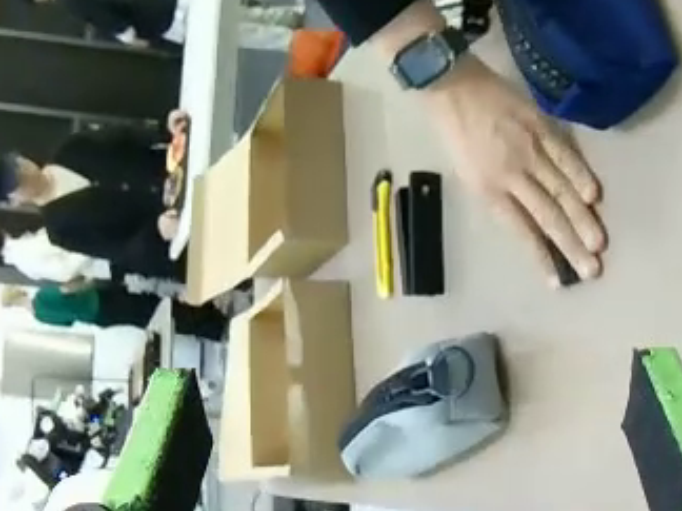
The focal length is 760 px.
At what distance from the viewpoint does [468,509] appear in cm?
64.6

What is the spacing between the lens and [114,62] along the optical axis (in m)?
6.336

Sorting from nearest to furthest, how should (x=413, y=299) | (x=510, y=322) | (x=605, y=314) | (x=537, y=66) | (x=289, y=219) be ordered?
(x=537, y=66) → (x=605, y=314) → (x=510, y=322) → (x=413, y=299) → (x=289, y=219)

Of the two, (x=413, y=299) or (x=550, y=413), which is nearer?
(x=550, y=413)

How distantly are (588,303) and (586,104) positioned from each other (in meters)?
0.148

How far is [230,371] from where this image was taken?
116.3 cm

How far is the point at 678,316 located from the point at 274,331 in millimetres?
729

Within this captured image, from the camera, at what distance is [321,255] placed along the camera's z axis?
1009 millimetres

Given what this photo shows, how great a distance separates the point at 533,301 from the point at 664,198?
0.524 feet

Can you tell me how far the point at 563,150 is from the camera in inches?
20.64

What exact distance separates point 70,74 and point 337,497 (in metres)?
6.048

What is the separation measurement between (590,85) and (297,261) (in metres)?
0.644

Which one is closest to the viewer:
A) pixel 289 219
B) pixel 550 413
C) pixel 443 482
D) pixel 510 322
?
pixel 550 413

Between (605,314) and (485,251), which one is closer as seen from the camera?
(605,314)

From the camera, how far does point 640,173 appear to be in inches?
18.39

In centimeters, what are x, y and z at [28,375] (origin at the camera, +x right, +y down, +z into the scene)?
(-256.5, 102.2, 592.5)

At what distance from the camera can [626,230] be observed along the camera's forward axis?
47.9 cm

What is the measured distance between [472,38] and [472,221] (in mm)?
172

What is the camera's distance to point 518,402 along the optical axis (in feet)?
1.933

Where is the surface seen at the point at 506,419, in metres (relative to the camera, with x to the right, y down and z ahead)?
(0.131, 0.134, 0.599)

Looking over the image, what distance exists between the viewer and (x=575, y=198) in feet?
1.688

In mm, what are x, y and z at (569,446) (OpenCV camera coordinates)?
(161, 139, 522)

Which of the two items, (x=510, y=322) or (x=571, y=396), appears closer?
(x=571, y=396)
